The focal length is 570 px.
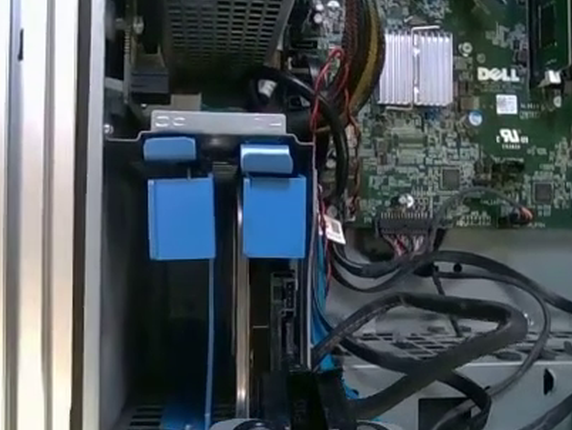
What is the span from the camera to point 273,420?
0.371ft

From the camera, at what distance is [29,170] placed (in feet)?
1.024

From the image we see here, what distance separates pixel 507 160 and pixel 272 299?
0.211 metres

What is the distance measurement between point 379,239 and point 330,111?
10.7cm

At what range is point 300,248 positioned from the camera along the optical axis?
0.183 metres

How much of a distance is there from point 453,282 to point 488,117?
101 mm

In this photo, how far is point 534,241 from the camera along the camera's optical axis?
0.358m

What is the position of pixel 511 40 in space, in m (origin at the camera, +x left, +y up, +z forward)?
(-0.135, 0.105, 0.347)

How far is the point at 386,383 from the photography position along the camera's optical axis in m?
0.244

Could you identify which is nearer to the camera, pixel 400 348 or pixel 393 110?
pixel 400 348

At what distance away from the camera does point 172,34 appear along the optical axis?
244 mm

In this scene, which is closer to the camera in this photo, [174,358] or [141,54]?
[141,54]

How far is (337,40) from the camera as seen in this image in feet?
1.061

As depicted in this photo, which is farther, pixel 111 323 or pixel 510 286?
pixel 510 286

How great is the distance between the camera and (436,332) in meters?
0.331

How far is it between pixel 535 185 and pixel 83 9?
28.1 centimetres

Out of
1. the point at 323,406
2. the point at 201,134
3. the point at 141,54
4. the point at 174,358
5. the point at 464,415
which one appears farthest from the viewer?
the point at 174,358

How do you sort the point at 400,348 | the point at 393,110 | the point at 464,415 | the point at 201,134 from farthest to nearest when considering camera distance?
the point at 393,110 → the point at 400,348 → the point at 464,415 → the point at 201,134

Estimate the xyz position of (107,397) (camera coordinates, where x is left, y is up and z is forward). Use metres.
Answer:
(0.064, -0.066, 0.197)

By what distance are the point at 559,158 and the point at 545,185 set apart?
0.019 meters

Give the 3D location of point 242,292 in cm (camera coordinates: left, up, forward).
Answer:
(1.5, -2.6, 18.7)

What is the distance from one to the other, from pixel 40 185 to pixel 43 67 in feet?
0.226

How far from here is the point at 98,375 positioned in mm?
162
